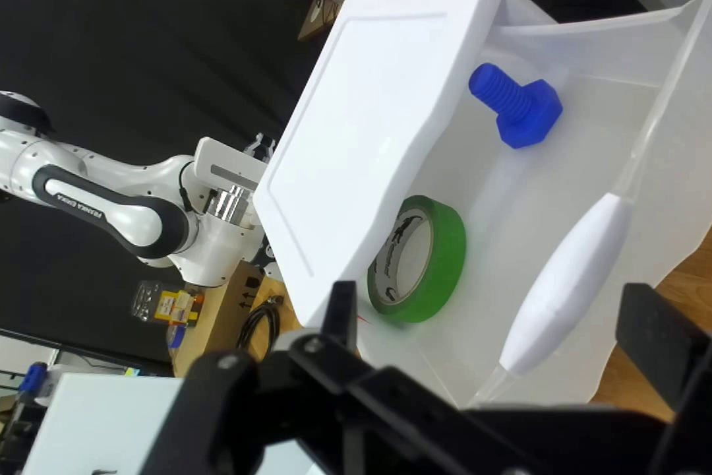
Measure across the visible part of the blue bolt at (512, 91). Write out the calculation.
Physical size ≈ 6.3 cm
Edges: (495, 65), (543, 138)
Size in pixels = √((543 − 495)² + (138 − 65)²) = 87 px
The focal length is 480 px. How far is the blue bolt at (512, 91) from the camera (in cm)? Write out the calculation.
Distance = focal length × physical size / size in pixels = 480 × 6.3 / 87 = 34.8 cm
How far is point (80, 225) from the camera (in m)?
1.870
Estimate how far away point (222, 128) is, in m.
2.070
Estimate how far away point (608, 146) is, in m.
0.298
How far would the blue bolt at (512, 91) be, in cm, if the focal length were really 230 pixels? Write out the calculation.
Distance = focal length × physical size / size in pixels = 230 × 6.3 / 87 = 16.7 cm
